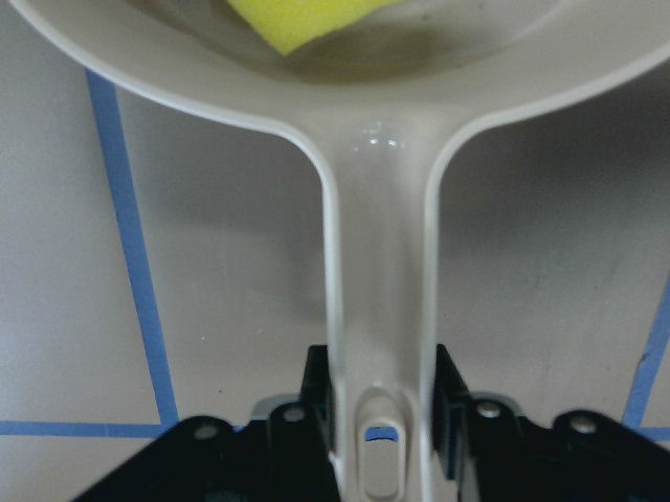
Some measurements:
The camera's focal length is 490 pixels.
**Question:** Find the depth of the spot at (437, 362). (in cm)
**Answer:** 14.2 cm

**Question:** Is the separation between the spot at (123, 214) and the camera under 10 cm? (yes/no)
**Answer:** No

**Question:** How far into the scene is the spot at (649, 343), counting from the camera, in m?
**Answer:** 0.228 m

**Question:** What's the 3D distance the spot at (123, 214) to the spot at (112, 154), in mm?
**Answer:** 26 mm

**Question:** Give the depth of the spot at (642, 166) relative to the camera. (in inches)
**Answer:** 7.6 in

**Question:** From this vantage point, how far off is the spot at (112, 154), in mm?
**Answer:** 193 mm

